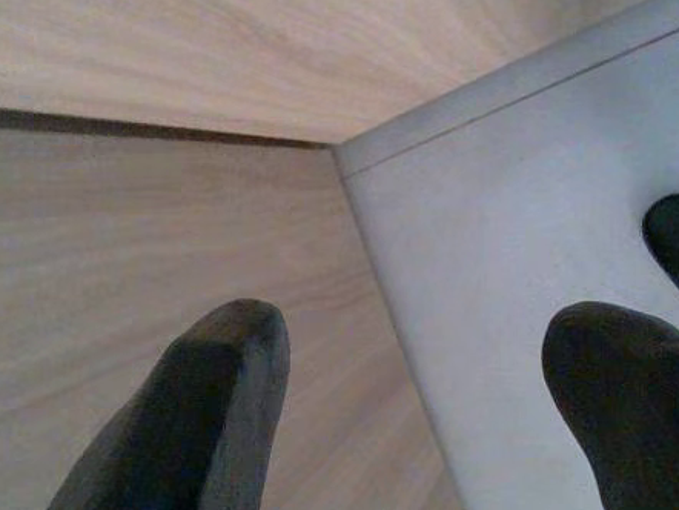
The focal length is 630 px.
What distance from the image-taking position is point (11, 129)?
0.35m

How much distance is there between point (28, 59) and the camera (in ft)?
0.91

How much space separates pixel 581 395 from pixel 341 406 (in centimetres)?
48.3

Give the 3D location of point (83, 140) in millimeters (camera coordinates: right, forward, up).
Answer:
(-155, 392, 69)

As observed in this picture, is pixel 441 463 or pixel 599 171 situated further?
pixel 441 463

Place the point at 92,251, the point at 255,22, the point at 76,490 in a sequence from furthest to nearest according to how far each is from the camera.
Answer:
the point at 92,251
the point at 255,22
the point at 76,490

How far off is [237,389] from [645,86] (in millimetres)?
630

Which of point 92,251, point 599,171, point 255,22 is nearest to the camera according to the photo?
point 255,22

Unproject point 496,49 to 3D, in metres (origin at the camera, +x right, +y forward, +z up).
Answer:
(0.140, 0.551, 0.182)

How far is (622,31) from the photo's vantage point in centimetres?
59.0

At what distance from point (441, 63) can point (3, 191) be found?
1.150 ft

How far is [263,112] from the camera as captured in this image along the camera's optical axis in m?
0.48

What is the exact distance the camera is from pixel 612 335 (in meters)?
0.08

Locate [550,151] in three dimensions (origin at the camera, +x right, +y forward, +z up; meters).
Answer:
(0.220, 0.637, 0.107)

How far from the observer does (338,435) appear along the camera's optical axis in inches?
20.96

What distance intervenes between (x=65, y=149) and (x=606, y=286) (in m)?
0.52

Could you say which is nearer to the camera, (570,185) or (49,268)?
(49,268)

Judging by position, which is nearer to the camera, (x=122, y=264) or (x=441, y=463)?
(x=122, y=264)

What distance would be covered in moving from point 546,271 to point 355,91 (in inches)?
11.53

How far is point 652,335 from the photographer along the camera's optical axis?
0.08m

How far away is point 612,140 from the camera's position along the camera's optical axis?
0.61 metres

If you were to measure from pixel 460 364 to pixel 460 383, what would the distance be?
2.2 cm

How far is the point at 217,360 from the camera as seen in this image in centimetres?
7.3
